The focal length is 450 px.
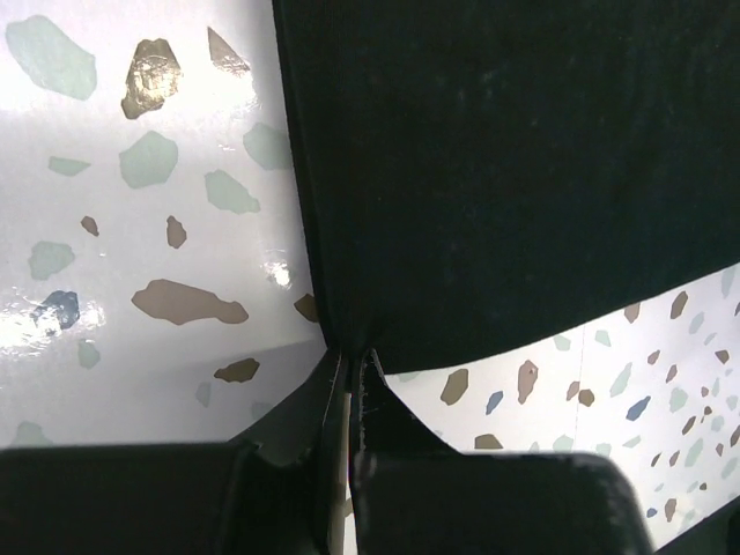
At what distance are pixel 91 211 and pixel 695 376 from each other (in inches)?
12.30

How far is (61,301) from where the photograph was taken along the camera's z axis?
114 millimetres

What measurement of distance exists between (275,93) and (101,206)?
55 mm

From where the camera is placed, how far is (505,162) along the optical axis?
0.162 m

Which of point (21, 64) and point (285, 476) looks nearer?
point (285, 476)

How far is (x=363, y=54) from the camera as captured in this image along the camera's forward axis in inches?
5.18

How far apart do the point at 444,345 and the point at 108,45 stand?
13.4cm

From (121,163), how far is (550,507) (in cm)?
12.1

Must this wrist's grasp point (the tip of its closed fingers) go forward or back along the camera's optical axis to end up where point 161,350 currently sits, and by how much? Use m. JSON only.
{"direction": "back", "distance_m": 0.020}

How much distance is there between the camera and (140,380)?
0.419 ft

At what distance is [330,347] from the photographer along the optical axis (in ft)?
0.488

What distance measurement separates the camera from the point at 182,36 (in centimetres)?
11.2

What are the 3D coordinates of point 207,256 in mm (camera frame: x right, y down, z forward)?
(-48, -7, 128)

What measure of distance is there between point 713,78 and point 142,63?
229 millimetres

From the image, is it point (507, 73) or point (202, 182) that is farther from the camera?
point (507, 73)

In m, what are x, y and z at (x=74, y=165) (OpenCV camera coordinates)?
(-0.074, -0.028, 0.109)

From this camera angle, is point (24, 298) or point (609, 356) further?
point (609, 356)

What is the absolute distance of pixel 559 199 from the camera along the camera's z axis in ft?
0.576

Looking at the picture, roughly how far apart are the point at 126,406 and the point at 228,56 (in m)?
0.101

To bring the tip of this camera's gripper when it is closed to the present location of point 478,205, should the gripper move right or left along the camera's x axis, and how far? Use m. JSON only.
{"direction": "right", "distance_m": 0.044}

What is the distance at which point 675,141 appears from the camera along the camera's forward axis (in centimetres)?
19.6

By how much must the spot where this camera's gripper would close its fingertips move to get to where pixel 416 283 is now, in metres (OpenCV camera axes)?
(0.022, -0.023, 0.007)

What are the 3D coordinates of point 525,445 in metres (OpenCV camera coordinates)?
(0.070, 0.077, 0.211)

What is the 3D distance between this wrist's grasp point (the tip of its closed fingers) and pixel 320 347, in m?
0.011

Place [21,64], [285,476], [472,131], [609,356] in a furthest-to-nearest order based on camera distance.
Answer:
[609,356]
[472,131]
[21,64]
[285,476]

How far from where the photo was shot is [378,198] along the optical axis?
14.3 centimetres

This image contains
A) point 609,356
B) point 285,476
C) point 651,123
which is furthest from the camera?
point 609,356
